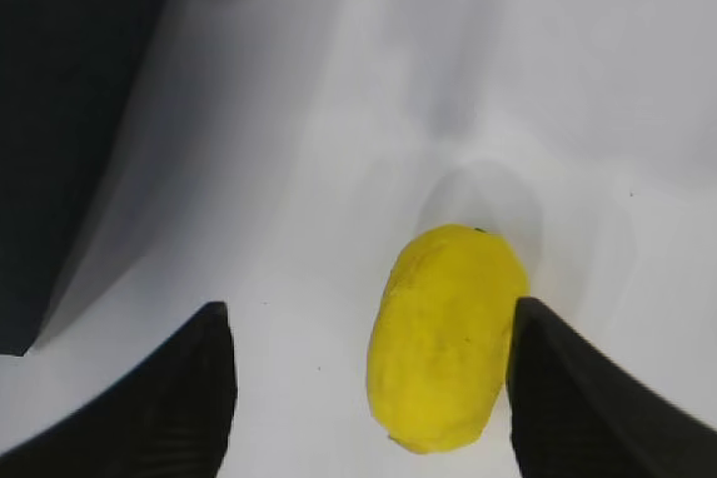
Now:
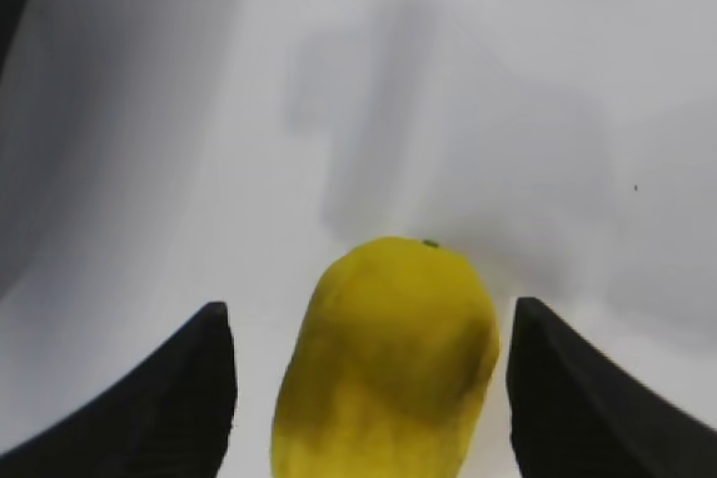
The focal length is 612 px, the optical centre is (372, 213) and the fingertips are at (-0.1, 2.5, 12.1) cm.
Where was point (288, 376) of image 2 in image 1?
[379, 317]
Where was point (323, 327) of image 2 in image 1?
[402, 288]
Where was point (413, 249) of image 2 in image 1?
[467, 235]
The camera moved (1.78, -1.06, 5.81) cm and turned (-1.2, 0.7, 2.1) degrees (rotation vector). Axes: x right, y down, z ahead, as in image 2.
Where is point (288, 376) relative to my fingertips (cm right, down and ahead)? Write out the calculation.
Match in image 1: (379, 317)
Lens distortion: small
Without the rotation = (379, 317) rotated by (1.2, -0.7, -2.1) degrees = (375, 304)
Parallax in x = 375 - 288 = 87 px
Pixels from centre = 375 - 372 = 3 px
Depth = (focal length * move right - pixels from centre * move ahead) / parallax = (612 * 1.78 - 3 * 5.81) / 87 = (1089.36 - 17.43) / 87 = 1071.93 / 87 = 12.3 cm
Right of the camera = (x - centre x) * depth / focal length = (288 - 372) * 12.3 / 612 = -1.7 cm
Down from the camera = (y - centre y) * depth / focal length = (376 - 213) * 12.3 / 612 = 3.3 cm
Offset = (right, down, depth) - fingertips = (-1.7, 3.3, 12.3) - (-0.1, 2.5, 12.1) = (-1.6, 0.8, 0.2) cm
If I closed now, would that point be between the fingertips? yes
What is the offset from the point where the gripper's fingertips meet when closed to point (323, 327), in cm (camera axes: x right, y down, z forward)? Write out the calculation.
Match in image 1: (402, 288)
Lens distortion: small
Without the rotation = (402, 288) rotated by (1.2, -0.7, -2.1) degrees = (397, 274)
Parallax in x = 397 - 323 = 74 px
Pixels from centre = 397 - 372 = 25 px
Depth = (focal length * move right - pixels from centre * move ahead) / parallax = (612 * 1.78 - 25 * 5.81) / 74 = (1089.36 - 145.25) / 74 = 944.11 / 74 = 12.8 cm
Right of the camera = (x - centre x) * depth / focal length = (323 - 372) * 12.8 / 612 = -1.0 cm
Down from the camera = (y - centre y) * depth / focal length = (327 - 213) * 12.8 / 612 = 2.4 cm
Offset = (right, down, depth) - fingertips = (-1.0, 2.4, 12.8) - (-0.1, 2.5, 12.1) = (-0.9, -0.1, 0.7) cm
If I closed now, would that point be between the fingertips? maybe
